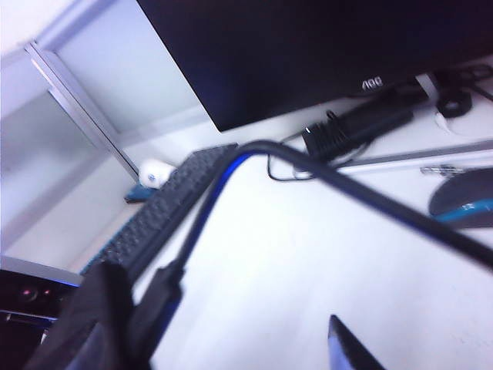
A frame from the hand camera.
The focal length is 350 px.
The camera sees the monitor @ (257, 59) at a depth of 18.4 inches.
